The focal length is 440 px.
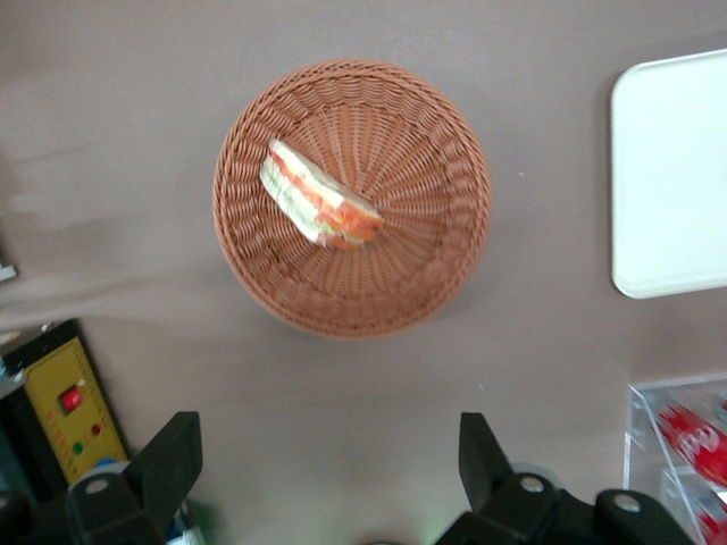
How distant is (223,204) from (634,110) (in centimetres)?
46.1

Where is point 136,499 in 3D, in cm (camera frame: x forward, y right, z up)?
(10.9, -5.7, -5.5)

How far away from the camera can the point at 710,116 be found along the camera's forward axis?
483 mm

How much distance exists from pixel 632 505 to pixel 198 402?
0.590 m

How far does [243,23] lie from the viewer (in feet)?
1.531

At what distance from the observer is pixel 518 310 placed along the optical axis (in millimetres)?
553

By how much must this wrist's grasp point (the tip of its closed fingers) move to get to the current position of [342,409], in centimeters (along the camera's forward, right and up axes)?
(43.3, -2.1, -12.5)

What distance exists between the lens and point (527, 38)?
0.467m

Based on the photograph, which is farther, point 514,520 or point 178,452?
point 178,452

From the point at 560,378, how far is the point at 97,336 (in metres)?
0.609

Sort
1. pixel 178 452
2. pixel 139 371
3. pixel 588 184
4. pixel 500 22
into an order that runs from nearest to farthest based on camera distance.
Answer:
pixel 178 452
pixel 500 22
pixel 588 184
pixel 139 371

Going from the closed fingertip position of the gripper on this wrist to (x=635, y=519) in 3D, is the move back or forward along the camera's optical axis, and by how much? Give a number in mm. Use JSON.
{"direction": "back", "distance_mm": 73}

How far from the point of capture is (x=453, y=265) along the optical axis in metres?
0.496

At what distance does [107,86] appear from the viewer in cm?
48.5

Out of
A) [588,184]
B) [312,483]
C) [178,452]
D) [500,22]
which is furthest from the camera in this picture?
[312,483]

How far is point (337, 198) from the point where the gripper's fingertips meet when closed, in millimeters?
291

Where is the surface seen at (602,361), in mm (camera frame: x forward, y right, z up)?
(571, 308, -109)

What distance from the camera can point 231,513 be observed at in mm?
648

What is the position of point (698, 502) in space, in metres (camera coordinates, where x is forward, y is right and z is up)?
(0.516, 0.389, -0.263)

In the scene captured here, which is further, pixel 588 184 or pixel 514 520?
pixel 588 184

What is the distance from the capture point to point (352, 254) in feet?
1.721

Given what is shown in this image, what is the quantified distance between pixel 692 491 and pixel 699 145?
0.406 meters

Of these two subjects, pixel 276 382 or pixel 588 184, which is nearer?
pixel 588 184

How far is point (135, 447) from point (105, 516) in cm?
61.9

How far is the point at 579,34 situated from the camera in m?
0.465

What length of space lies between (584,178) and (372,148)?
0.248 metres

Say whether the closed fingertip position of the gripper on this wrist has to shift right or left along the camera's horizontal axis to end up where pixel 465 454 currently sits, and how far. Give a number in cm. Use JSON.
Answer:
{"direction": "right", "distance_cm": 4.3}
